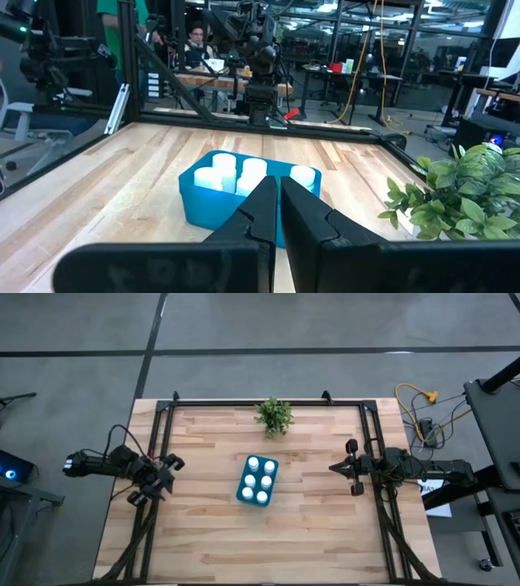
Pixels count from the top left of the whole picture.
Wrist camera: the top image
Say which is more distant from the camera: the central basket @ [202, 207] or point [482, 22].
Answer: Point [482, 22] is the farther one.
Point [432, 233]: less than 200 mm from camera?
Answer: No
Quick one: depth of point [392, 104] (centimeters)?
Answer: I'd estimate 422.9 cm.
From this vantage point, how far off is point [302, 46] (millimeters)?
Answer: Roughly 4042 mm from the viewpoint.
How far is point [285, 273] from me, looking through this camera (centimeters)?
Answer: Looks like 29.7 cm.
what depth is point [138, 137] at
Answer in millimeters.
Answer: Approximately 660 mm.
